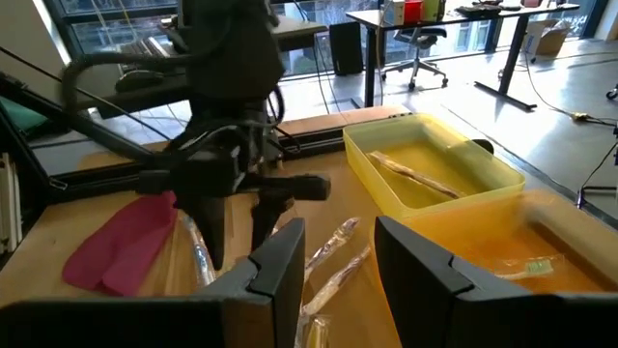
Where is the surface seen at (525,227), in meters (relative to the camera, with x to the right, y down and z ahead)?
(0.288, 0.075, 0.425)

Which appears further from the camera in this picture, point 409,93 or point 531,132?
point 409,93

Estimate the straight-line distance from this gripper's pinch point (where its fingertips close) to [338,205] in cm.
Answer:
39.0

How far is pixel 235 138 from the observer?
25.0 cm

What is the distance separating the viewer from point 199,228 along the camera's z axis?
295mm

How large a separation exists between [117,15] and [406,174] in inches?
137.13

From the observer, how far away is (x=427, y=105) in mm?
2878

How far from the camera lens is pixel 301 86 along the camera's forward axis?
11.044ft

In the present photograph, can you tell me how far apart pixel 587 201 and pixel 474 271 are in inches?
85.95

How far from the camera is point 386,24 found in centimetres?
207.4

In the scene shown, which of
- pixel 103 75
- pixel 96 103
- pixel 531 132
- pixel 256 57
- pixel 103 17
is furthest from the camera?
pixel 103 17

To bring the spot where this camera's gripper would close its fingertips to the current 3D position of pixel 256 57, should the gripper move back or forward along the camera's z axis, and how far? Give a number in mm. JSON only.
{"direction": "forward", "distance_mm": 105}

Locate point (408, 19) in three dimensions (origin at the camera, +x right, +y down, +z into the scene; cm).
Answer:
(60.7, -99.6, 202.0)

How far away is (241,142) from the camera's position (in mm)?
247

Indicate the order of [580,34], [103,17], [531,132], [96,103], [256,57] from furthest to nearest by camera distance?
[580,34] > [103,17] > [531,132] > [96,103] > [256,57]

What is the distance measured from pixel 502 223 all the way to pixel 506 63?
3044 mm

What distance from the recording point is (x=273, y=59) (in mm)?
217

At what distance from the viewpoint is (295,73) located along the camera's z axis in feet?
11.72

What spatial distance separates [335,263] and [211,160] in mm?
236

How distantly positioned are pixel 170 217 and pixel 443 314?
489 millimetres

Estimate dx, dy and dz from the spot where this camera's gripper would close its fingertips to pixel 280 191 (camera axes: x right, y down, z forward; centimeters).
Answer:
(-4.2, -0.2, 17.6)

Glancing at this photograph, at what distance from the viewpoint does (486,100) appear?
9.589 feet

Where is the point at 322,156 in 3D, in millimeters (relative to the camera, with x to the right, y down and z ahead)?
(13, -34, 623)

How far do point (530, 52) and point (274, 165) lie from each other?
14.383 feet

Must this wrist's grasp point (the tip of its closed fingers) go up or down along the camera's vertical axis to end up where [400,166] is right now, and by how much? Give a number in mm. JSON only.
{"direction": "up", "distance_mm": 30}

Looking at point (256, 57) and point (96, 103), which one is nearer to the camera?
point (256, 57)

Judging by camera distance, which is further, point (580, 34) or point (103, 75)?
point (580, 34)
